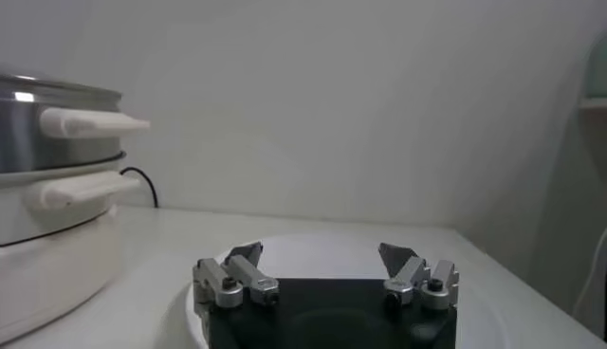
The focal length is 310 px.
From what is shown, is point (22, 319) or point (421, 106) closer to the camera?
point (22, 319)

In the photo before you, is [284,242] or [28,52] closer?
[284,242]

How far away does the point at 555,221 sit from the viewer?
2.130 feet

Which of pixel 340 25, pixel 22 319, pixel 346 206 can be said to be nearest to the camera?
pixel 22 319

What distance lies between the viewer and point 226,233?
546 millimetres

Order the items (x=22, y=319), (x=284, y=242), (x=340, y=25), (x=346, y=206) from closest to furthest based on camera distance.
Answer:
(x=22, y=319) < (x=284, y=242) < (x=340, y=25) < (x=346, y=206)

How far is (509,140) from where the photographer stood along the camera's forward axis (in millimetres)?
617

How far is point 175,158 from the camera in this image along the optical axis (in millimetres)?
635

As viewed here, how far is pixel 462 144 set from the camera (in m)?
0.620

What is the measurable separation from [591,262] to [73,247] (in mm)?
920

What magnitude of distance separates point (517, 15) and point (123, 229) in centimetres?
80.8

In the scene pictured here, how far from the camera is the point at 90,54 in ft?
2.004

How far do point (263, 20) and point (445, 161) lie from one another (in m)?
0.450

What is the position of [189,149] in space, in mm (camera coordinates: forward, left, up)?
(631, 240, 54)

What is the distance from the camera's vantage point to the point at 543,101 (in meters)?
0.602

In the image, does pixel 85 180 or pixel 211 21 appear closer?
pixel 85 180

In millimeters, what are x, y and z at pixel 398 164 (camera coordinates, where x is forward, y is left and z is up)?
(629, -186, 23)

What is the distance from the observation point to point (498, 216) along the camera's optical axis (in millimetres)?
649

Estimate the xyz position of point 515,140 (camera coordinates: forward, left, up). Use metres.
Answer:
(0.617, -0.418, 0.070)

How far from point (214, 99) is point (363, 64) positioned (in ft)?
0.979

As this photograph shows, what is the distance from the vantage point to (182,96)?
0.619 meters

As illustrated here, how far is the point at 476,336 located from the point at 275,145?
1.496 ft

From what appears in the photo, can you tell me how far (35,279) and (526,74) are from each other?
0.786 m
